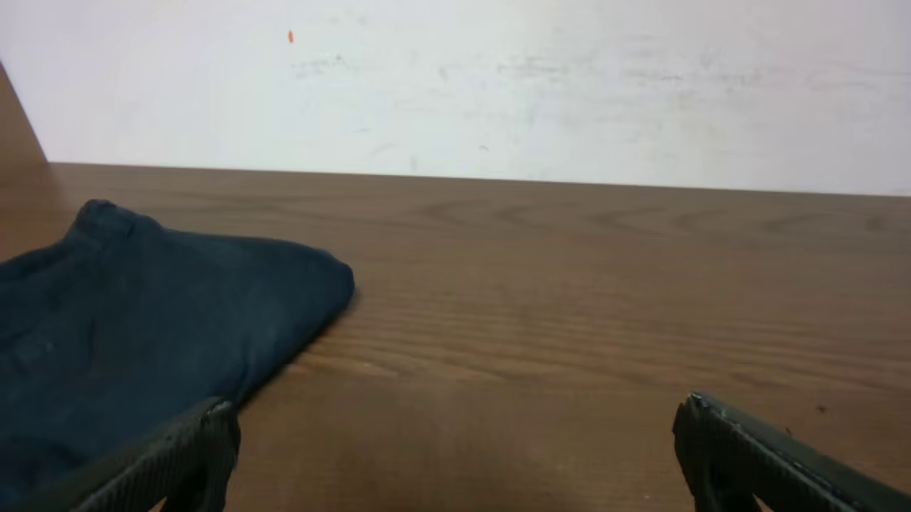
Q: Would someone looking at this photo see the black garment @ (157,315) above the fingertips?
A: yes
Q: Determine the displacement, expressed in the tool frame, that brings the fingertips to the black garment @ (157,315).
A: 199 mm left, 95 mm down and 183 mm forward
